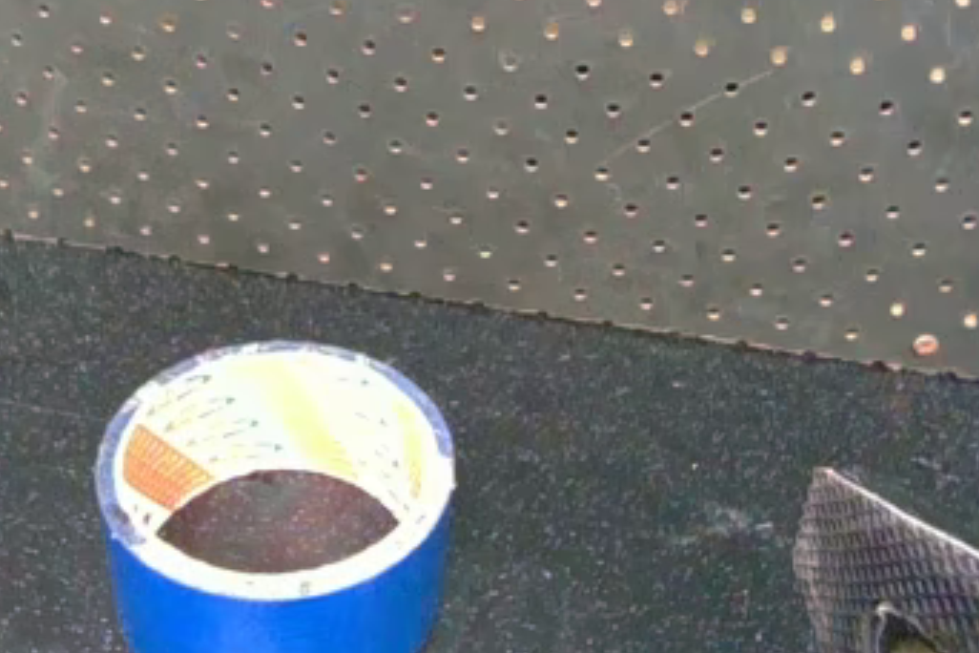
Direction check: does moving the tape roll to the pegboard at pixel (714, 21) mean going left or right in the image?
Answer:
Right.
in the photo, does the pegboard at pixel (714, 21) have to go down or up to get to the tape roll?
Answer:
Down.
